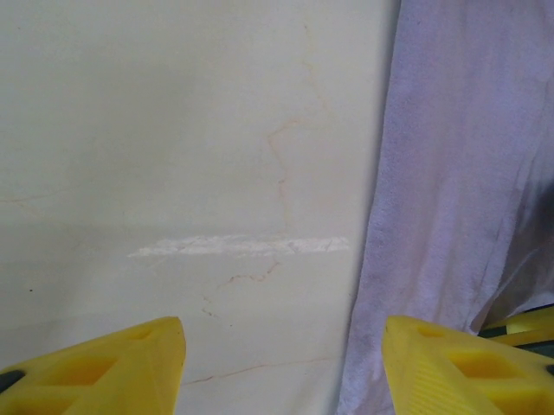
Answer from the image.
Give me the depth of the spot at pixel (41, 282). 11.4cm
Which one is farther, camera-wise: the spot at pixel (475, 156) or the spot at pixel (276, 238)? the spot at pixel (475, 156)
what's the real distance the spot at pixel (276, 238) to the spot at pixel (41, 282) 8.4cm
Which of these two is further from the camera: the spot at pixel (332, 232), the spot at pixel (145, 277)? the spot at pixel (332, 232)
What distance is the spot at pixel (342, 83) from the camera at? 12.7cm
